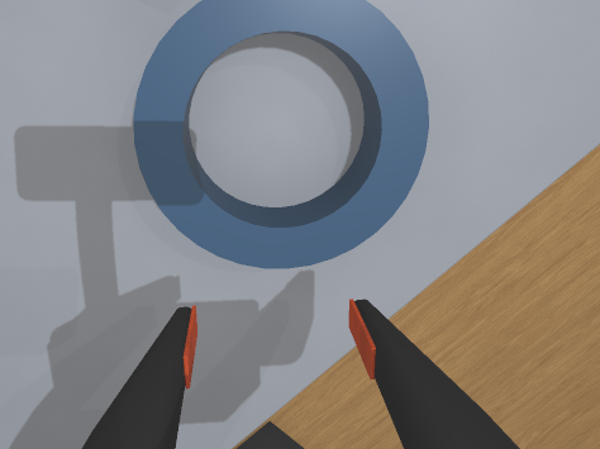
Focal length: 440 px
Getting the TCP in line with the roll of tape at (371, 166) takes 40 millimetres to the right and 51 millimetres up.
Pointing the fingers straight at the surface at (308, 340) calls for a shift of 22 millimetres to the right and 45 millimetres down.
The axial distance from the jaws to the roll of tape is 24 millimetres.
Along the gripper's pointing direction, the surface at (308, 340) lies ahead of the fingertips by 47 millimetres.
